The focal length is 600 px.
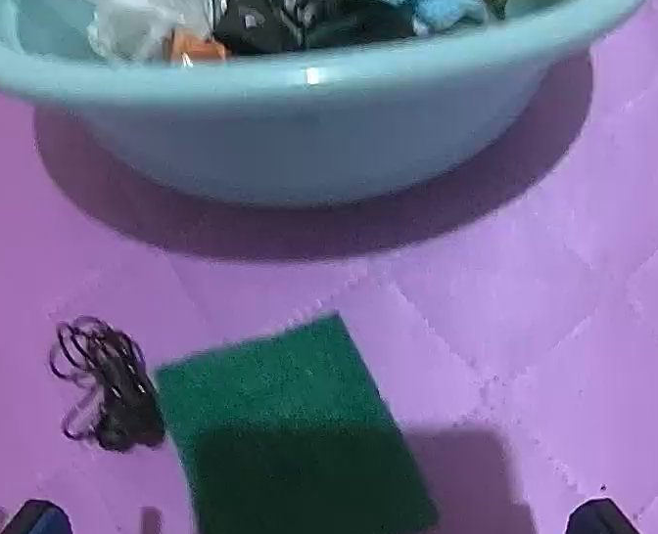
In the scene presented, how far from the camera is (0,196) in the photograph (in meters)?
0.246

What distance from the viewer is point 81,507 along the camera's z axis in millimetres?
170

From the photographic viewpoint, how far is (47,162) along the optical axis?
0.254 m

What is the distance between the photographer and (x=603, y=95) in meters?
0.250

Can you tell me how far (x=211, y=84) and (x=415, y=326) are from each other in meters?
0.107

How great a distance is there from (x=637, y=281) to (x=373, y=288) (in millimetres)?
96

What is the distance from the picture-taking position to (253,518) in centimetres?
15.5

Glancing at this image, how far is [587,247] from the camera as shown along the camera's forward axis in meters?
0.206

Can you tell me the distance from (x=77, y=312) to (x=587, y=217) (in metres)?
0.194

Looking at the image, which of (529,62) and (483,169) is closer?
(529,62)

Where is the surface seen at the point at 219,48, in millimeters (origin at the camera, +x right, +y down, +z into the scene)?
(-43, -89, 229)

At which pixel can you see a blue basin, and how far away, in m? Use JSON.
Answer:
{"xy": [296, 143], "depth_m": 0.166}

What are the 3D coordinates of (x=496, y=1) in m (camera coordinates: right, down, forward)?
(0.068, -0.111, 0.224)

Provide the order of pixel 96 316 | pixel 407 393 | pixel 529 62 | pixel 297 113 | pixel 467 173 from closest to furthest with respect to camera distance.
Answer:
pixel 529 62, pixel 297 113, pixel 407 393, pixel 96 316, pixel 467 173

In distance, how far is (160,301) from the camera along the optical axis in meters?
0.209

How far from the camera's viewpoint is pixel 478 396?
0.590ft

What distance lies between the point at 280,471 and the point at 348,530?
2.6cm

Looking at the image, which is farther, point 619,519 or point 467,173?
point 467,173
